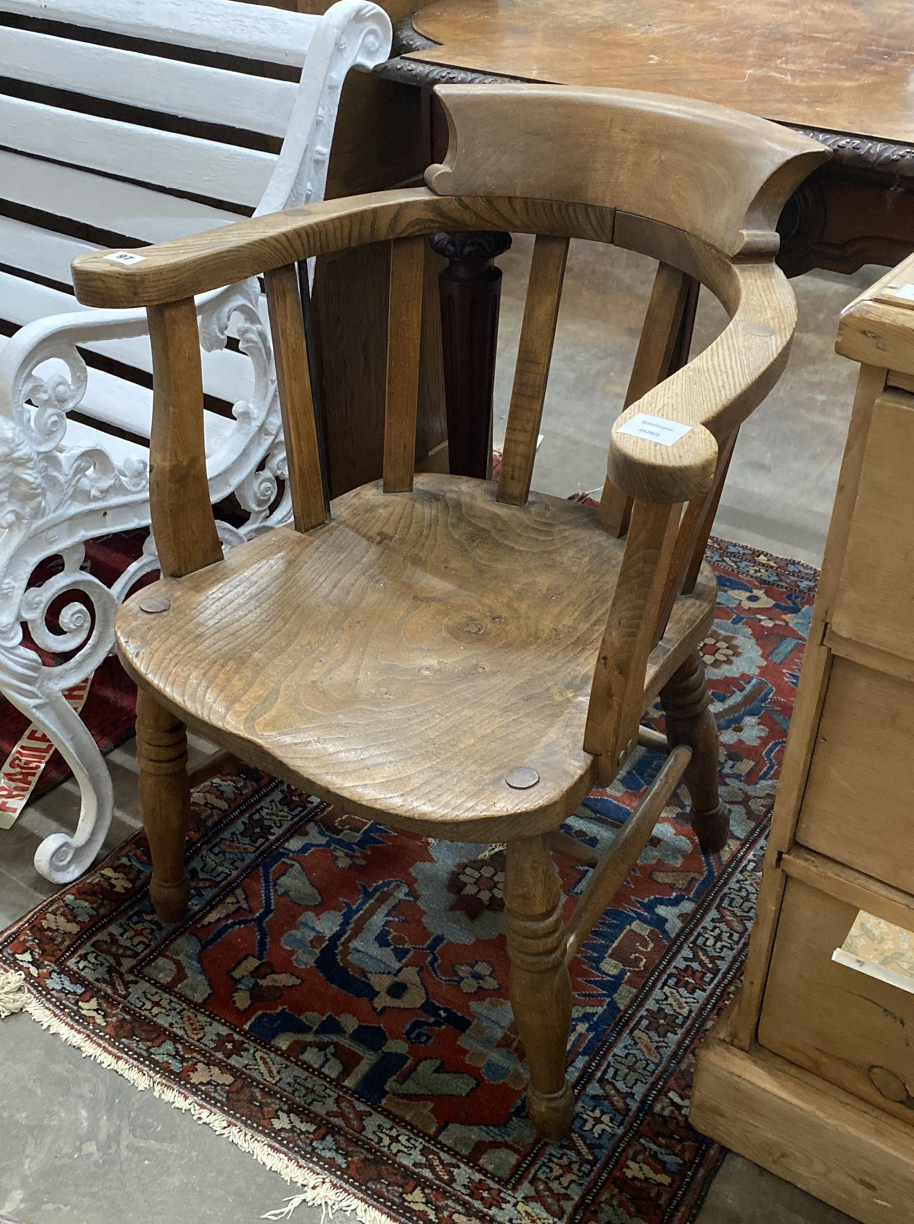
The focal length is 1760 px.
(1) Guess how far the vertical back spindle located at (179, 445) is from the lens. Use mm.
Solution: 1559 millimetres
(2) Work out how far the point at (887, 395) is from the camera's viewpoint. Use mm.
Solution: 1250 millimetres
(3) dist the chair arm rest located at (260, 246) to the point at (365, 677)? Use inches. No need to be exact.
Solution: 15 inches
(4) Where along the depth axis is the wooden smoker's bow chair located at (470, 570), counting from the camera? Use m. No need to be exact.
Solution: 1.68 metres
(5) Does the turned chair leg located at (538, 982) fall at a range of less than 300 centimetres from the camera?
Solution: Yes
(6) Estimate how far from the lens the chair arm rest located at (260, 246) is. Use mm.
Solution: 1550 millimetres
